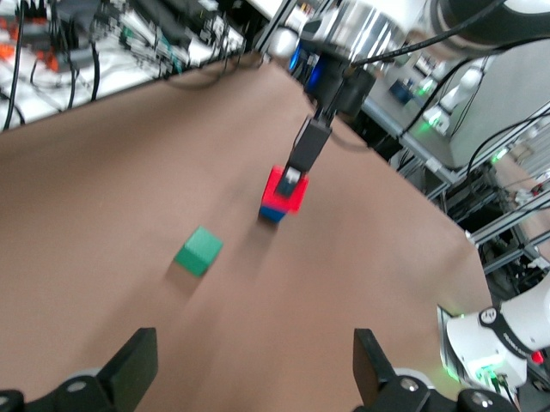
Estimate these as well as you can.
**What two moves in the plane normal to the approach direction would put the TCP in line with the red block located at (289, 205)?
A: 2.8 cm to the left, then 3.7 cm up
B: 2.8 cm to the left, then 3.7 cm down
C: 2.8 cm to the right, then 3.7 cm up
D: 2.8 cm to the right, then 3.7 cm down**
C

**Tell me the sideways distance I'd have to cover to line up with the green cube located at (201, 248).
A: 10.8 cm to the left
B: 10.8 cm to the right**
A

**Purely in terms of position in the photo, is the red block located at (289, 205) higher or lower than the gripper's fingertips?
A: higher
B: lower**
A

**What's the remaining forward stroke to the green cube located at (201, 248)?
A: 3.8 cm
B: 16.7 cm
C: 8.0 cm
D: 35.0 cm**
D

